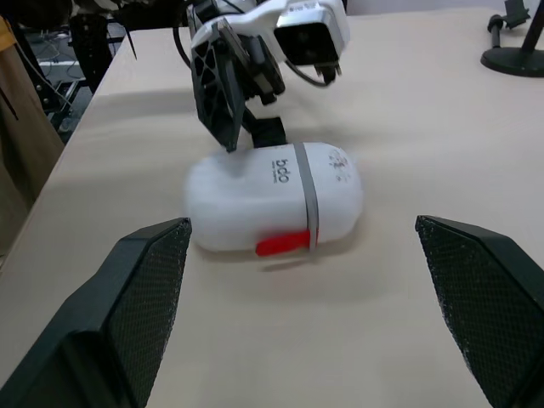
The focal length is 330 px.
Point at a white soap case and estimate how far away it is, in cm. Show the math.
Pixel: (272, 200)
Opposite edges: (185, 200), (363, 193)
Size in the image = sqrt((363 - 185)^2 + (200 - 193)^2) = 178 px
True size ≈ 11.0 cm
Distance from the camera = focal length * true size / size in the image = 330 * 11.0 / 178 = 20.4 cm
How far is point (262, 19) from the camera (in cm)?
23.3
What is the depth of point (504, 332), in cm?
6.5
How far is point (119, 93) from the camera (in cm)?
45.8
